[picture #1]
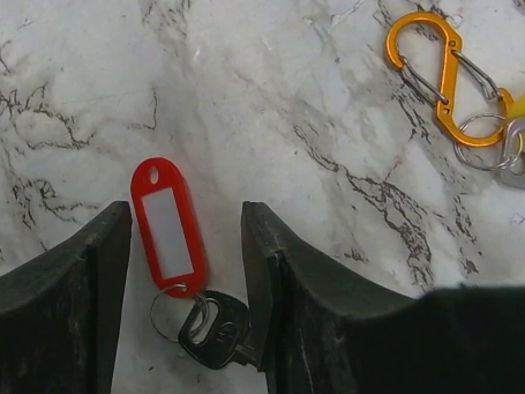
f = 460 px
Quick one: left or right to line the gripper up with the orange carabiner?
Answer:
right
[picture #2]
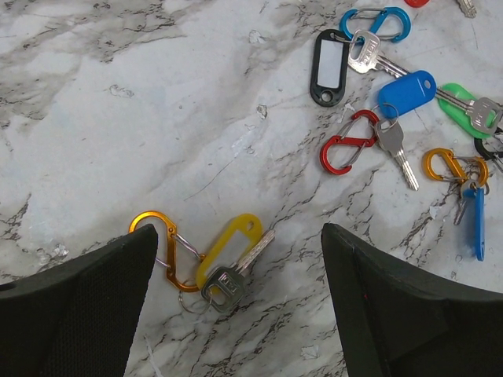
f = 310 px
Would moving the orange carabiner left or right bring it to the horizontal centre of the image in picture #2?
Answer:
right
